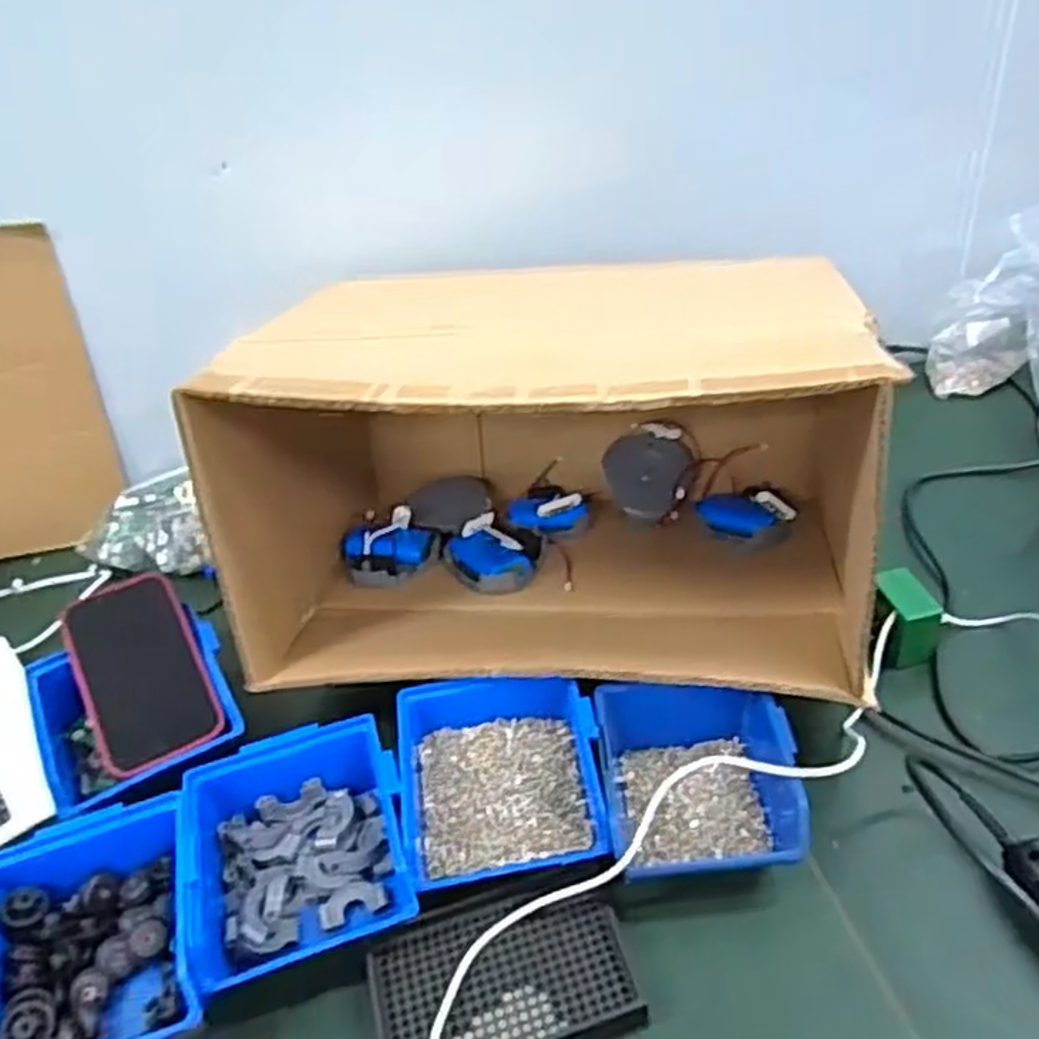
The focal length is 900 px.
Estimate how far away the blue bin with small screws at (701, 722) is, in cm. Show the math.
Edge pixels: (603, 789), (807, 789)
Real span ≈ 12.6 cm
Apparent span = 807 − 603 = 204 px
Depth = focal length × real span ÷ apparent span = 900 × 12.6 ÷ 204 = 55.6 cm
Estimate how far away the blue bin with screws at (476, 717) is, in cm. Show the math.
Edge pixels: (481, 678), (513, 875)
Real span ≈ 12.4 cm
Apparent span = √((513 − 481)² + (875 − 678)²) = 200 px
Depth = focal length × real span ÷ apparent span = 900 × 12.4 ÷ 200 = 55.8 cm
